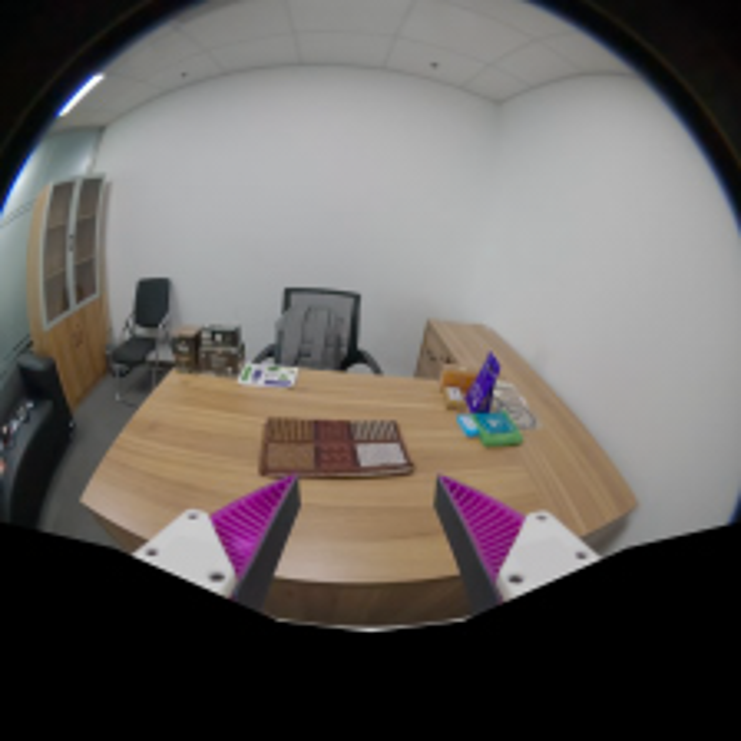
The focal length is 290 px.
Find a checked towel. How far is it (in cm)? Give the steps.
Position in the image: (335, 448)
Edge pixels: (262, 448), (405, 448)
Size in the image = 405 - 262 = 143 px
Real size ≈ 34.6 cm
Distance = focal length · real size / size in the image = 290 · 34.6 / 143 = 70.2 cm
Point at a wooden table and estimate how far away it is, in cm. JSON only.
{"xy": [200, 464], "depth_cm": 55.2}
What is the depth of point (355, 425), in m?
0.76
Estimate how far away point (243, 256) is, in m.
1.75
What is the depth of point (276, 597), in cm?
43.4
